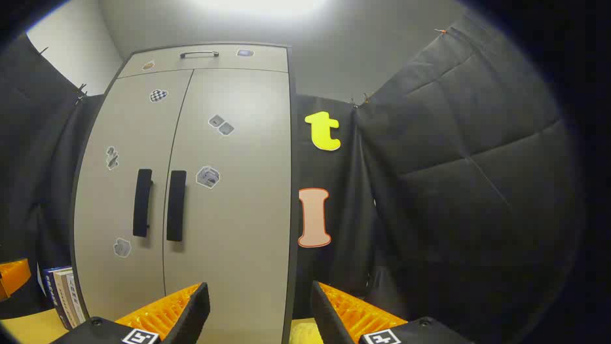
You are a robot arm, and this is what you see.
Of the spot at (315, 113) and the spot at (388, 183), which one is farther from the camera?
The spot at (315, 113).
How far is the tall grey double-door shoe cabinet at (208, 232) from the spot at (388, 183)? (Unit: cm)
67.0cm.
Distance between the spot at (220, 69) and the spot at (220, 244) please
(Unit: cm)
49.6cm.
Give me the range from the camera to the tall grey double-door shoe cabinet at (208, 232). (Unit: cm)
34.2cm.
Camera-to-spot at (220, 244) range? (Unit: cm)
34.1cm.
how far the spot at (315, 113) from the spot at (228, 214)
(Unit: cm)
103.9cm.
